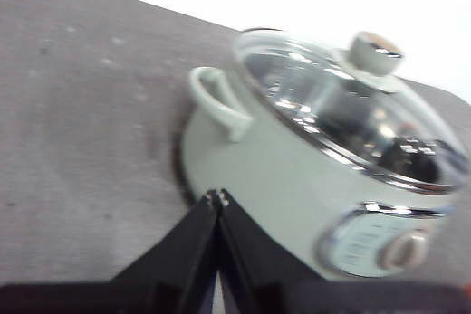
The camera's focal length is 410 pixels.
Left of the end effector or right of it, where's the pot at (319,175)? Easy: right.
Give the depth of the pot at (319,175) relative to the camera. Estimated at 28.8 cm.
